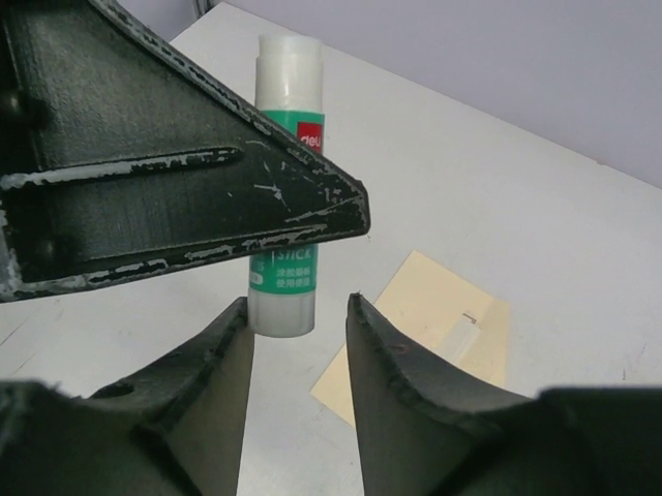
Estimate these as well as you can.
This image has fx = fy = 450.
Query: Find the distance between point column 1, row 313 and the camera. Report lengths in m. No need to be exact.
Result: It's 0.51 metres away.
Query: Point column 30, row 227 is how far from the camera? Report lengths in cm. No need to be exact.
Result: Close to 9 centimetres.
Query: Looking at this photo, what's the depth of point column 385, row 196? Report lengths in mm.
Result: Close to 611 millimetres.
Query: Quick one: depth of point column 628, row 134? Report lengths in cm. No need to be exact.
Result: That's 60 centimetres.
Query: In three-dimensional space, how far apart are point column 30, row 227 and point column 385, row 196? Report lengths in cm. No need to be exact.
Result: About 54 centimetres, straight-line.
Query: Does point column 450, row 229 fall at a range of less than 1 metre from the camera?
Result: yes
